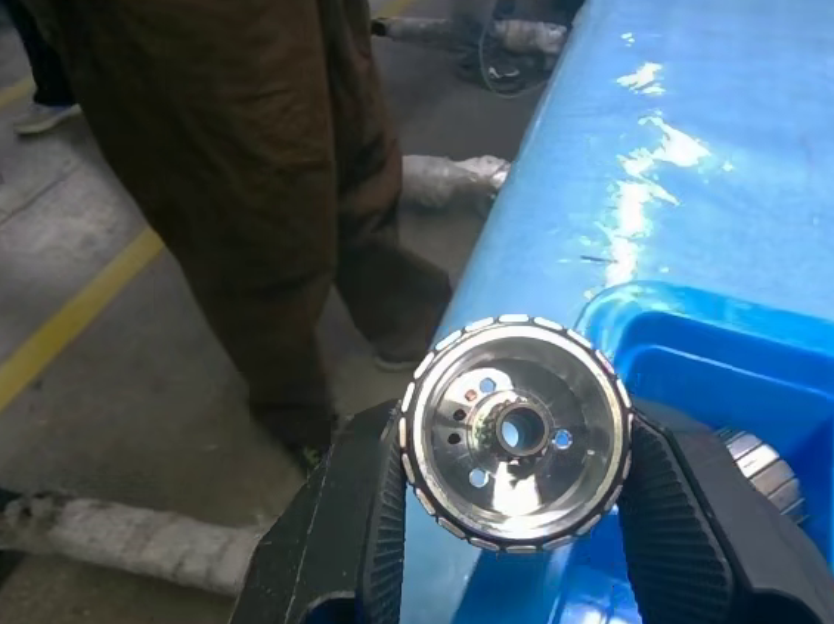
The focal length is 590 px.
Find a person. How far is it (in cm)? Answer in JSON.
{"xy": [257, 188], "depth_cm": 58.4}
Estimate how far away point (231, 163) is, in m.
0.55
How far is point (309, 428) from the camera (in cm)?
96.3
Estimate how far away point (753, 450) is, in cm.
15.0
